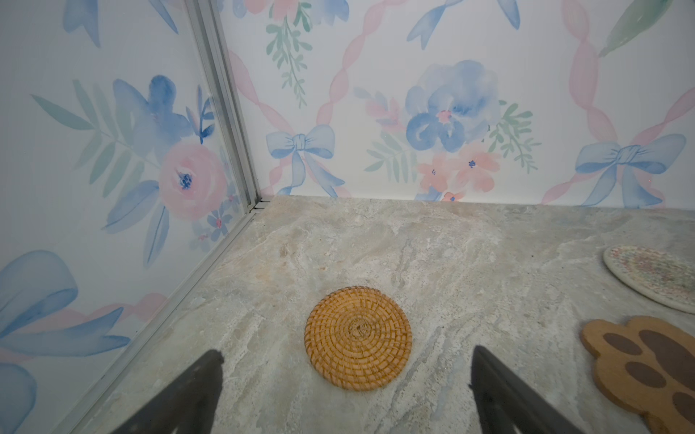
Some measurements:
Q1. Project the fingertip-to-rattan coaster at <358, 338> vector onto the approach axis: how long is it in centimetres?
A1. 10 cm

Q2. Looking at the image, is the rattan coaster at <358, 338> situated on the gripper's left or right?
A2. right

